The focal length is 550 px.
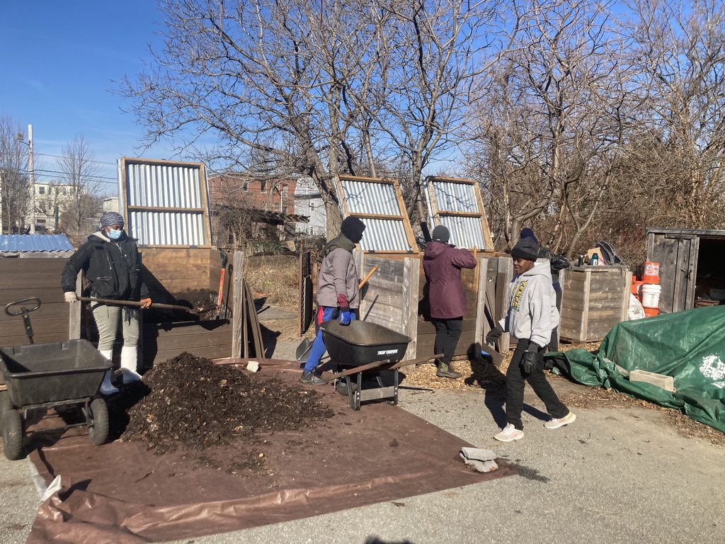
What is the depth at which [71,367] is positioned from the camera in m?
5.00

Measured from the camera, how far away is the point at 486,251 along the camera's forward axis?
10.3m

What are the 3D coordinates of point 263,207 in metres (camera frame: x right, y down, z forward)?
(-4.77, -3.09, 26.73)

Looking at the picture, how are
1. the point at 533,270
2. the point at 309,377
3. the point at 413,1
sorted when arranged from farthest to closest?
the point at 413,1
the point at 309,377
the point at 533,270

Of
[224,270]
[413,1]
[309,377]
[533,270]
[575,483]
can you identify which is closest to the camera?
[575,483]

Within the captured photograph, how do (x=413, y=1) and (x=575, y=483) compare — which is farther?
(x=413, y=1)

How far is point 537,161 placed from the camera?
405 inches

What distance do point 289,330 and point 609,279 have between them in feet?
18.2

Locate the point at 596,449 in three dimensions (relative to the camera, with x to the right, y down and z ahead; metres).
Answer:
(2.06, 1.56, 4.87)

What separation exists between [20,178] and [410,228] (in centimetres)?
2597

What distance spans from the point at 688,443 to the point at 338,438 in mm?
3222

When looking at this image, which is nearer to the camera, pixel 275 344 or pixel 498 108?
pixel 275 344

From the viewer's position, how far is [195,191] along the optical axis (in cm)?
977

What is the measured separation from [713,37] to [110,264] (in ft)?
53.0

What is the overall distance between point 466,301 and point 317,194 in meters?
21.4

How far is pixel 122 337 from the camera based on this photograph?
21.1ft

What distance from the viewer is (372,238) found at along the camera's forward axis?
939 cm

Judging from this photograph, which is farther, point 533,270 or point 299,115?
point 299,115

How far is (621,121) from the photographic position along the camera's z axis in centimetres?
918

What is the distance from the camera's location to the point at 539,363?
4.93 meters

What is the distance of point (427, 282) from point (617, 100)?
5126 mm

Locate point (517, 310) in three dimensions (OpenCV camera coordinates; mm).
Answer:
(1407, 351, 5035)

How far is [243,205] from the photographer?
872 inches
